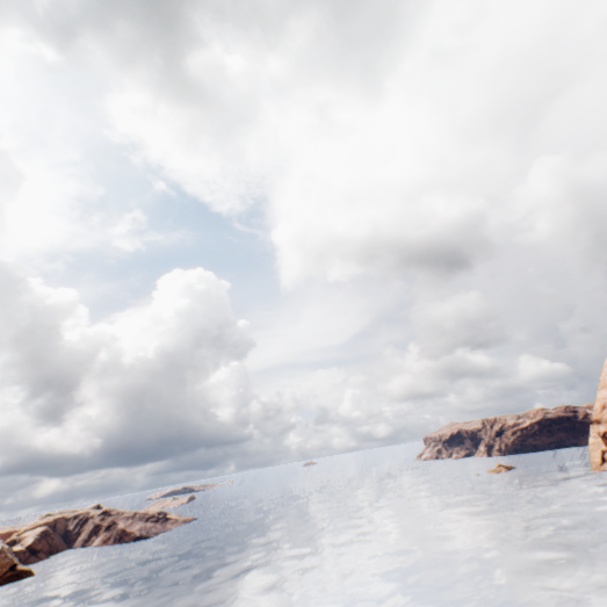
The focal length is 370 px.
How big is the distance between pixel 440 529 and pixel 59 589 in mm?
73176

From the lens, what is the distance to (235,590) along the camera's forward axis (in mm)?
54969

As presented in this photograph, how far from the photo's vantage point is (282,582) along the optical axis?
54.6 meters

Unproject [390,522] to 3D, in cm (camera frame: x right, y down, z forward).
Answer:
(1821, 4537, 7704)

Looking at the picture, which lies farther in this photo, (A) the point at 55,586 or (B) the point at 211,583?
(A) the point at 55,586

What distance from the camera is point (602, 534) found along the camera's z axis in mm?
49336

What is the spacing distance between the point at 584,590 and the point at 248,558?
54178 mm

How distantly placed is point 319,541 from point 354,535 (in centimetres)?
684

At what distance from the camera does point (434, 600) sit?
40.0m

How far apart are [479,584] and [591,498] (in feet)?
137

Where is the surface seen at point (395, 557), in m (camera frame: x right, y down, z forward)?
(13.87, 38.03, 55.84)

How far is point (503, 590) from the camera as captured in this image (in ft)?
129

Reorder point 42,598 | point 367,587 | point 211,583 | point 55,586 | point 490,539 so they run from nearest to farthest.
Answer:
point 367,587, point 490,539, point 211,583, point 42,598, point 55,586

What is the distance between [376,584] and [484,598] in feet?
45.3

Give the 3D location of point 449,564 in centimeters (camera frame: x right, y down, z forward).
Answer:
(1944, 3451, 4913)

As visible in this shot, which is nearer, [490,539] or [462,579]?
[462,579]

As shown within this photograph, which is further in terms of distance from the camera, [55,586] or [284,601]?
[55,586]

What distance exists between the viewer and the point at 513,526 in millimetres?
59855

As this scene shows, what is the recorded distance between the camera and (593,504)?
63469mm

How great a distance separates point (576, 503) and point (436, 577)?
126ft

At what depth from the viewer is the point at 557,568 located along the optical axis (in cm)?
4209

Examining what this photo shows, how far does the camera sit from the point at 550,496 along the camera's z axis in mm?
74261

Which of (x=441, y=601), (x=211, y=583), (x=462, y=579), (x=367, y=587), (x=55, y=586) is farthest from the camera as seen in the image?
(x=55, y=586)
